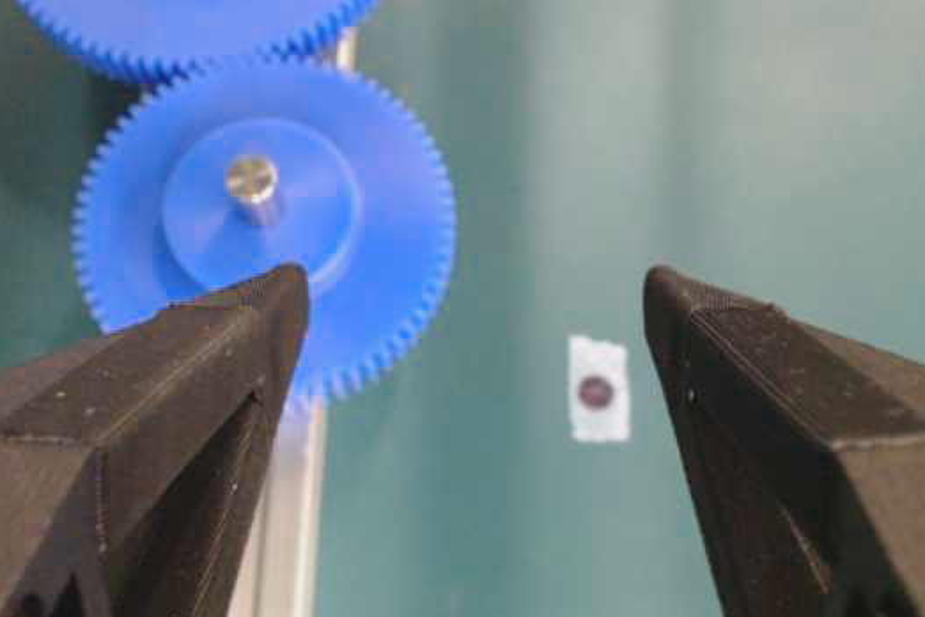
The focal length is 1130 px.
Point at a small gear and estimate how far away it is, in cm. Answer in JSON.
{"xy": [254, 165], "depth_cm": 28.0}
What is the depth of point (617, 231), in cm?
39.1
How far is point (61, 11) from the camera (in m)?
0.324
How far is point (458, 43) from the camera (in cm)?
41.7
